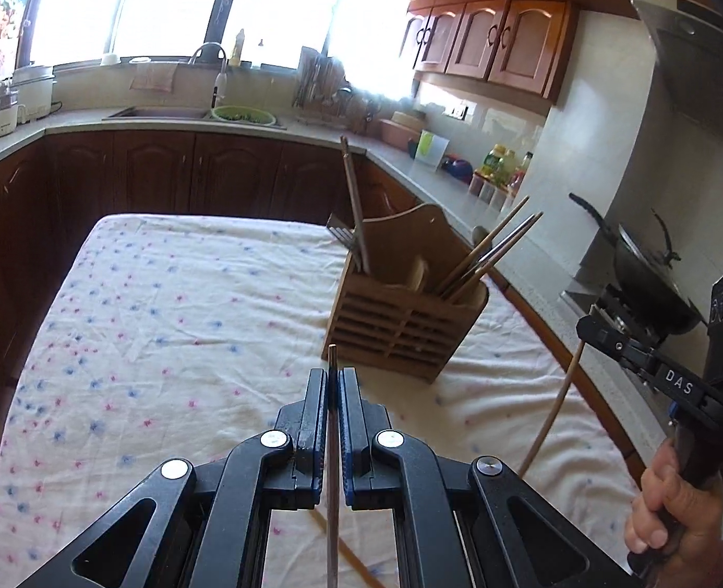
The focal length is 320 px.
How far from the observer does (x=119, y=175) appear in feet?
3.131

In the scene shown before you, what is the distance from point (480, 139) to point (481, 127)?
71 mm

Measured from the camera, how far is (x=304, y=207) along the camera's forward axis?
1.366m

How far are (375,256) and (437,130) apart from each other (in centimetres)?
168.8

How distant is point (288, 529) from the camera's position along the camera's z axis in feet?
0.635

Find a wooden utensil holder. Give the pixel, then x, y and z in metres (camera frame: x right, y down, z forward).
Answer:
(405, 313), at (0.043, 0.019, 0.318)

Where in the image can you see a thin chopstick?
(333, 475)

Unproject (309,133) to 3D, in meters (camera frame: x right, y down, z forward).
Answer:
(-0.208, -0.684, 1.241)

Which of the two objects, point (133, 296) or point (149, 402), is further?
point (133, 296)

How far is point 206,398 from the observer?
0.262 metres

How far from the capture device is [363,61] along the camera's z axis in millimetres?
1623

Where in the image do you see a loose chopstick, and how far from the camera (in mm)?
(365, 569), 182 mm

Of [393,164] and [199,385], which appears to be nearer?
[199,385]

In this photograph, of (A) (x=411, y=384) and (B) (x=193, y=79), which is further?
(B) (x=193, y=79)

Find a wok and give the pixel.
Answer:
(647, 266)

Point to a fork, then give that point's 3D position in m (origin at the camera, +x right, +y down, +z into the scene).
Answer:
(345,237), at (-0.014, -0.048, 0.275)

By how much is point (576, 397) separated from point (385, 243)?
418 millimetres

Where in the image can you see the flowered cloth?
(162, 329)

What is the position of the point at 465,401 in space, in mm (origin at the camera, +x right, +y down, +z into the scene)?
(129, 130, 365)

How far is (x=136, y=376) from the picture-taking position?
0.247m

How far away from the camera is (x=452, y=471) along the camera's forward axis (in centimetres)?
6.7

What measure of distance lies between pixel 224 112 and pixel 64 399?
1390 mm

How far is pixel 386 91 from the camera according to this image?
5.550 ft
